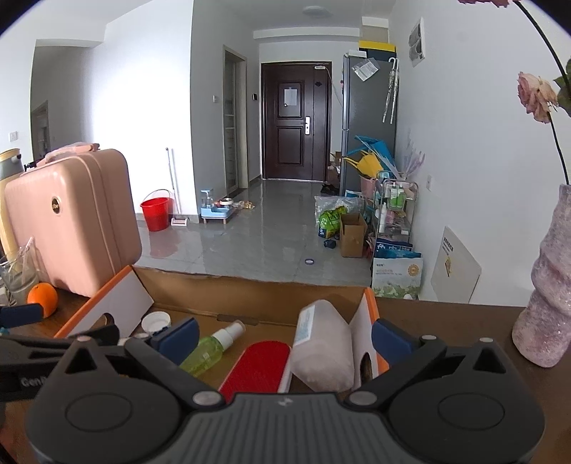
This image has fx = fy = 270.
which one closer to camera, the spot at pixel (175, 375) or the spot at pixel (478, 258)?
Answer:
In this photo, of the spot at pixel (175, 375) and the spot at pixel (478, 258), the one closer to the camera is the spot at pixel (175, 375).
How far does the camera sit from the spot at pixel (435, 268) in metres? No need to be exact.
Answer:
The image puts the spot at pixel (435, 268) at a depth of 1.2 meters.
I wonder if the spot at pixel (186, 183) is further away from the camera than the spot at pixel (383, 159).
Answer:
yes
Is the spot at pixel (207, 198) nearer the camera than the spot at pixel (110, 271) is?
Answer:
no
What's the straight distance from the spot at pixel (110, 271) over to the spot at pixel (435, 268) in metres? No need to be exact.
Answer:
A string stretched from the spot at pixel (110, 271) to the spot at pixel (435, 268) would measure 1.3 meters.
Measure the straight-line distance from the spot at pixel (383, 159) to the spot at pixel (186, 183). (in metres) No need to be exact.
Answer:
The estimated distance from the spot at pixel (186, 183) to the spot at pixel (383, 159) is 1.9 meters.
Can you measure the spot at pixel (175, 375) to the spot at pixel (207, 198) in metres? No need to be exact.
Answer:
The estimated distance from the spot at pixel (207, 198) to the spot at pixel (175, 375) is 2.9 meters.
